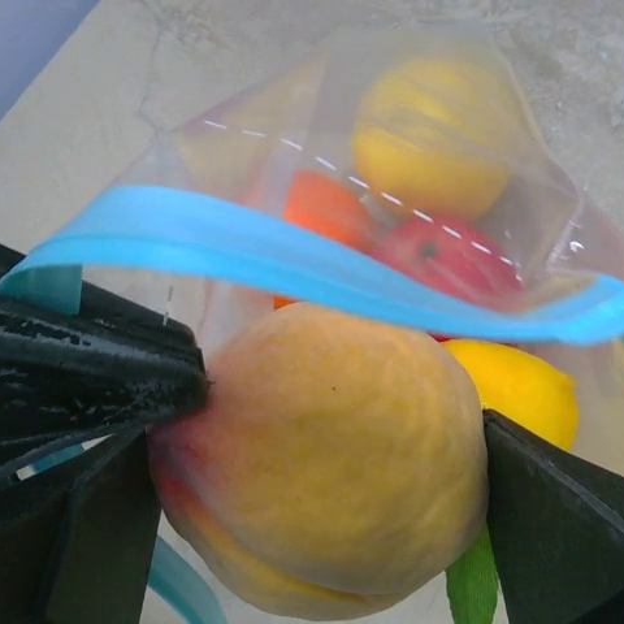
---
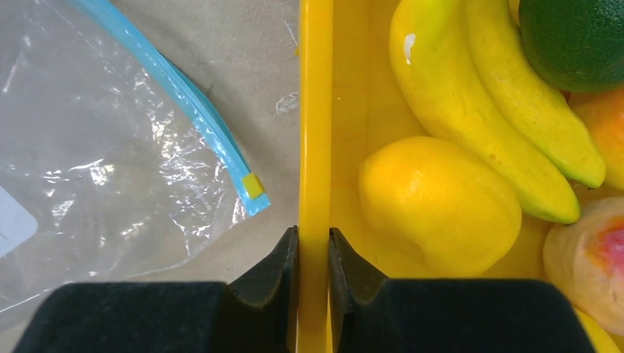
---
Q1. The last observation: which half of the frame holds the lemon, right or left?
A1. right

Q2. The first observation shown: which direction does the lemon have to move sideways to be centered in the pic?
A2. left

